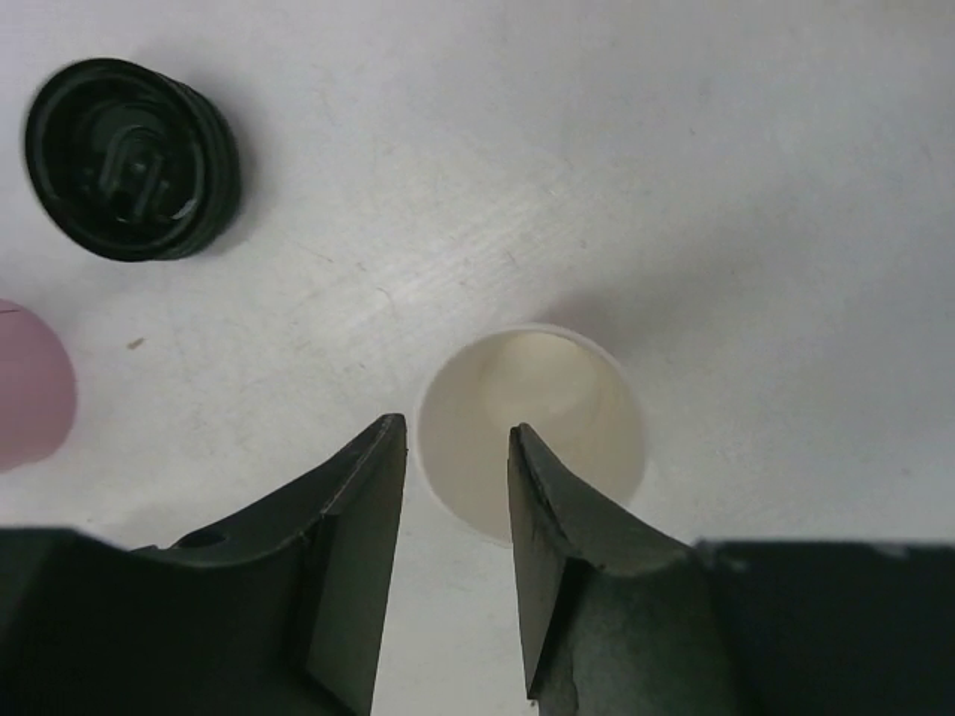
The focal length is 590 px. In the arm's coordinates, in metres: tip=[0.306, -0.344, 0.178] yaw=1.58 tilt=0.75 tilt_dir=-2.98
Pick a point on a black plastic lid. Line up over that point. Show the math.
Black plastic lid: at (130, 152)
Spot straight below the gripper: (512, 353)
Gap right in the image ≈ -0.188 m
Gap up in the image ≈ 0.100 m
Image right, in the arm's axes = (cos(yaw), sin(yaw)) = (cos(1.58), sin(1.58)) = (-0.009, 1.000)
Image up, in the arm's axes = (-sin(yaw), cos(yaw)) = (-1.000, -0.009)
Move = gap right × image right + gap up × image up = -0.188 × (-0.009, 1.000) + 0.100 × (-1.000, -0.009) = (-0.098, -0.189) m
Goal = tip + move = (0.306, -0.344) + (-0.098, -0.189) = (0.208, -0.533) m
Distance to move = √((-0.098)² + (-0.189)²) = 0.213 m
Lined up already (within 0.02 m)? 0.213 ≥ 0.02, so no
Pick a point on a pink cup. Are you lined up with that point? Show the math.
Pink cup: at (38, 381)
Spot straight below the gripper: (512, 353)
Gap right in the image ≈ -0.265 m
Gap up in the image ≈ -0.020 m
Image right, in the arm's axes = (cos(yaw), sin(yaw)) = (cos(1.58), sin(1.58)) = (-0.009, 1.000)
Image up, in the arm's axes = (-sin(yaw), cos(yaw)) = (-1.000, -0.009)
Move = gap right × image right + gap up × image up = -0.265 × (-0.009, 1.000) + (-0.020) × (-1.000, -0.009) = (0.022, -0.265) m
Goal = tip + move = (0.306, -0.344) + (0.022, -0.265) = (0.328, -0.609) m
Distance to move = √(0.022² + (-0.265)²) = 0.266 m
Lined up (within 0.02 m)? 0.266 ≥ 0.02, so no
